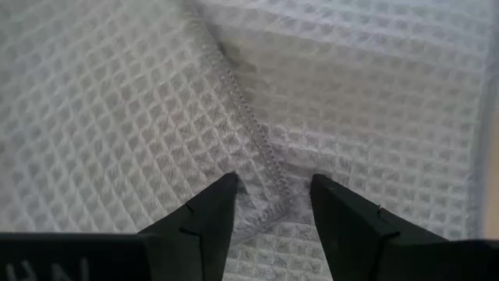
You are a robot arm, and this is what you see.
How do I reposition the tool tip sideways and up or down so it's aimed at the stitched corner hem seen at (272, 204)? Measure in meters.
To aim the arm at the stitched corner hem seen at (272, 204), jog it 0.001 m left and 0.006 m down.
